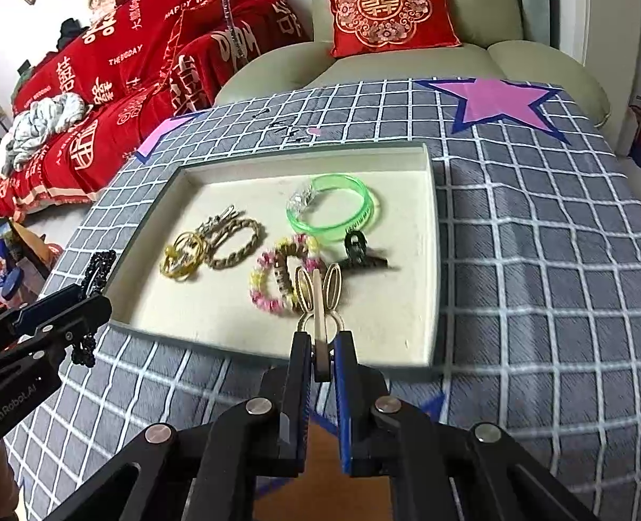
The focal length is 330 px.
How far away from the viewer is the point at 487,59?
2.235 ft

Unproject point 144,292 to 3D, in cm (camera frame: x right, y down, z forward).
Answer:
(-17.7, 3.2, 29.4)

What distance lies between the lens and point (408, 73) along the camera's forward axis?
690 mm

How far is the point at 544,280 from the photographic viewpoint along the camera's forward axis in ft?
0.677

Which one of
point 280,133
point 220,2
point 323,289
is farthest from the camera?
point 220,2

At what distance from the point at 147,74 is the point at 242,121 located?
140.1cm

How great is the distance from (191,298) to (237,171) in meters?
0.161

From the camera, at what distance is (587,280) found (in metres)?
0.196

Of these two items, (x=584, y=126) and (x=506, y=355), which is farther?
(x=584, y=126)

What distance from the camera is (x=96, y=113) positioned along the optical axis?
1.345 meters

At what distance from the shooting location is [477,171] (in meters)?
0.284

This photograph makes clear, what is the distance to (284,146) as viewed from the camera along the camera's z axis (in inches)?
15.47

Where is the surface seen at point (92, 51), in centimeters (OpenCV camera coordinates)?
(-138.3, -127.0, 131.1)

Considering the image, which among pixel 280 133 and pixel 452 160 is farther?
pixel 280 133

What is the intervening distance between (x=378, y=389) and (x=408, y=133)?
33.2 centimetres

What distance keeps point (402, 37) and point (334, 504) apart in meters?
1.047

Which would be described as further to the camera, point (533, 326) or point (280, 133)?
point (280, 133)

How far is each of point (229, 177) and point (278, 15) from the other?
1335 mm

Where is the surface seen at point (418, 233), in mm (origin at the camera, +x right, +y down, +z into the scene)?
(80, -22, 260)

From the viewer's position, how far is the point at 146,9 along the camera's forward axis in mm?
1143

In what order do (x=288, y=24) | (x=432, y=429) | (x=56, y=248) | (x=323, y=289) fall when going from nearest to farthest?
(x=432, y=429)
(x=323, y=289)
(x=56, y=248)
(x=288, y=24)

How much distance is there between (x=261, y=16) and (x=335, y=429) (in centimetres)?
149.6

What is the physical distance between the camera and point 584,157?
27.1cm
